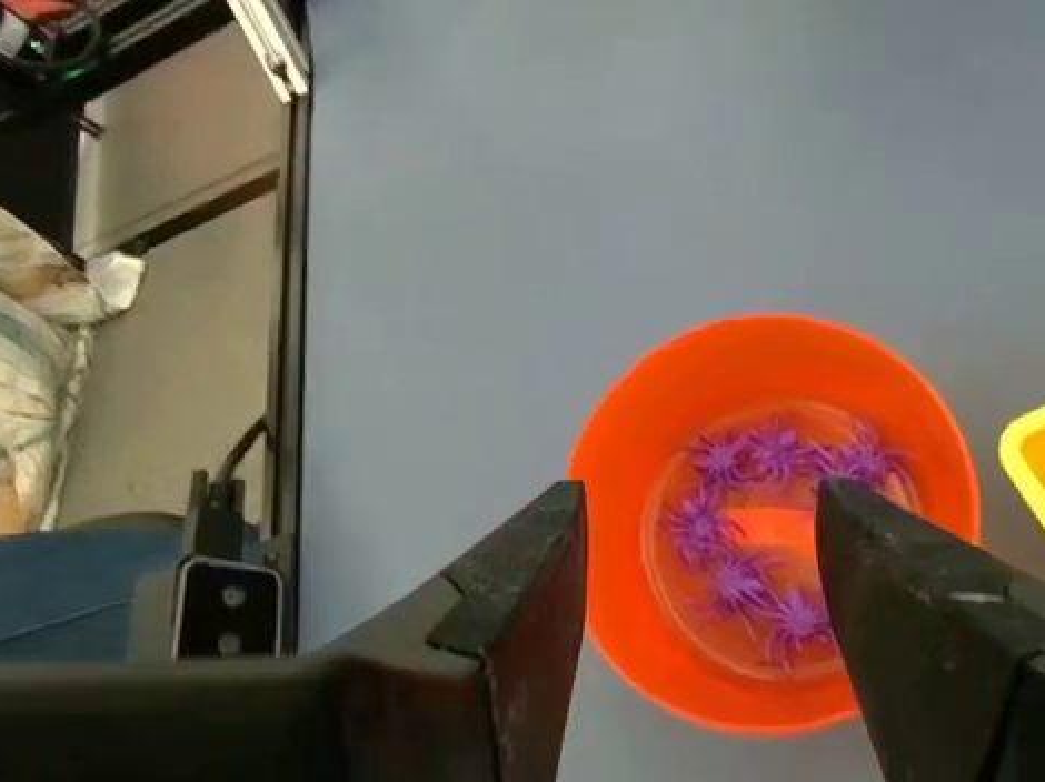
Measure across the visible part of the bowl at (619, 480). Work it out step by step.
True span ≈ 11.9 cm
Opposite edges: (636, 686), (881, 342)
Apparent span = √((881 - 636)² + (686 - 342)²) = 422 px
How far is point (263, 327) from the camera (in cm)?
38.5
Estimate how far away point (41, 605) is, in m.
0.481
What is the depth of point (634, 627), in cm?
22.3
